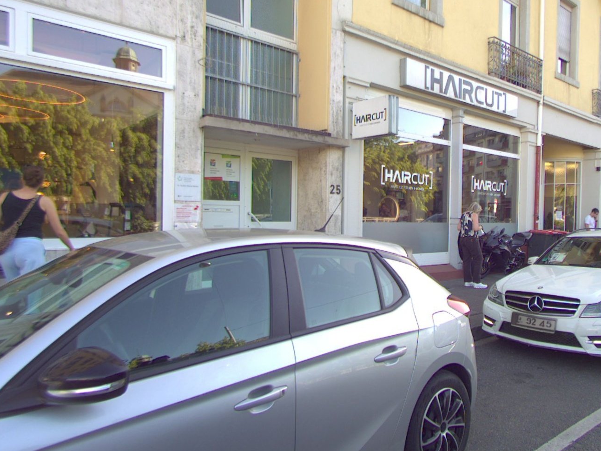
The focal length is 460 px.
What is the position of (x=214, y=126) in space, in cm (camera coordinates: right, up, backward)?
(-118, 133, -659)

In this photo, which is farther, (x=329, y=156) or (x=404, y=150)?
(x=404, y=150)

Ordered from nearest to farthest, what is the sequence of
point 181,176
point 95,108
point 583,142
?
point 181,176, point 95,108, point 583,142

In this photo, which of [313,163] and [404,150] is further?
[404,150]

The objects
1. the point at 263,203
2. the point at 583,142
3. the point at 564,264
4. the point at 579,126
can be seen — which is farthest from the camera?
the point at 583,142

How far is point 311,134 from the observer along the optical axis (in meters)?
7.21

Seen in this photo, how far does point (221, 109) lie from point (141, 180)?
1709 millimetres

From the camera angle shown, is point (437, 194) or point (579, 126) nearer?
point (437, 194)

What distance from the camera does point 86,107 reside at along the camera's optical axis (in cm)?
1065

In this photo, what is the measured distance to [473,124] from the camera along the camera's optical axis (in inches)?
396

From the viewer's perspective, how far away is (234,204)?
770 centimetres

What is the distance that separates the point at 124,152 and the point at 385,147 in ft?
30.8

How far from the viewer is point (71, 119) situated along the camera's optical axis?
12300 millimetres

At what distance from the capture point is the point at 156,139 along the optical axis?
679 centimetres

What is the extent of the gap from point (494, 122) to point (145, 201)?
8.07 metres

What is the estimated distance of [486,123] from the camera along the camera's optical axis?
10.6 m

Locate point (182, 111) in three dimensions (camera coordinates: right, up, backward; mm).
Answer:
(-1537, 1440, -6265)

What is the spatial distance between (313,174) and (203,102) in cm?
232

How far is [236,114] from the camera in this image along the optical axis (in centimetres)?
764

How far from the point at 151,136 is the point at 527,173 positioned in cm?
918

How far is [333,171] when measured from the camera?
7753 millimetres

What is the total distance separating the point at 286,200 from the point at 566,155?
10.7 meters

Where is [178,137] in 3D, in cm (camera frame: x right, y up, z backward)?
(-158, 111, -628)
